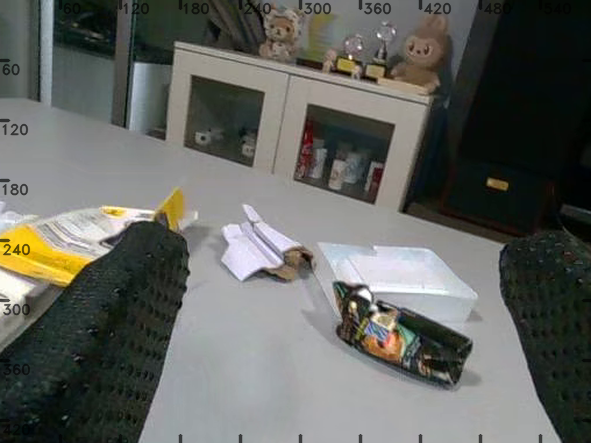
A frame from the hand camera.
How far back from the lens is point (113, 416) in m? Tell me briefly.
Point (113, 416) sits about 0.068 m away.

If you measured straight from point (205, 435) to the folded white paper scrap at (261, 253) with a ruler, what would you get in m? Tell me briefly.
roughly 0.227 m

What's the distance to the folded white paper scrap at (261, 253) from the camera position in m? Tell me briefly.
The depth is 0.487 m.

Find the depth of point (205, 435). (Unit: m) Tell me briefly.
The camera is 0.281 m from point (205, 435).

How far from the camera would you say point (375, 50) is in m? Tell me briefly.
Somewhere near 1.400 m.

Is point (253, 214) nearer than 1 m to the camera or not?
yes

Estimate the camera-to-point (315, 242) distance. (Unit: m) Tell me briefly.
0.581 m.

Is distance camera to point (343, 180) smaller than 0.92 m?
no

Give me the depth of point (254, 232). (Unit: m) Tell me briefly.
Looks like 0.506 m.

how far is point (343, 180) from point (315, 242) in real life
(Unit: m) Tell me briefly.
I get 0.709 m.

